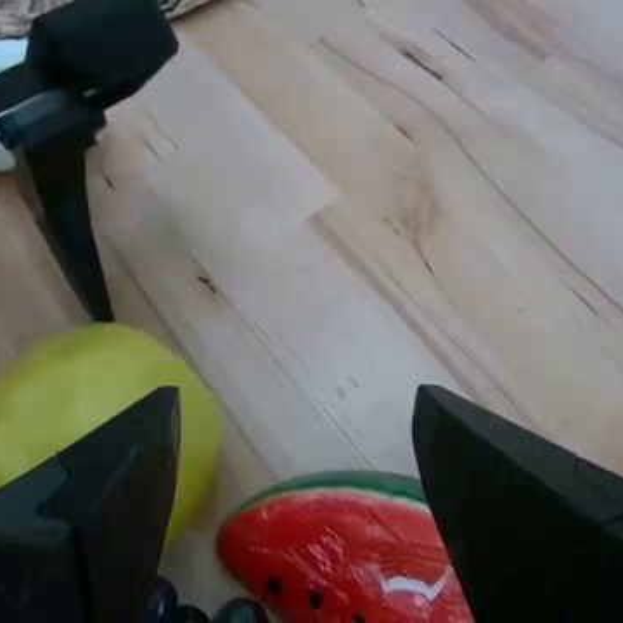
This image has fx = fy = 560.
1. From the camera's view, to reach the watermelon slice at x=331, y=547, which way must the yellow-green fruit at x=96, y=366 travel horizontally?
right
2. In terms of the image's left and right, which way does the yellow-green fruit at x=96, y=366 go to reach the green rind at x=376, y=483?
right
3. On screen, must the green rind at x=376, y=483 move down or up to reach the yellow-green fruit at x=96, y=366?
up
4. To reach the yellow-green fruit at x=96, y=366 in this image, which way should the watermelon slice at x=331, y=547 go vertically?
up
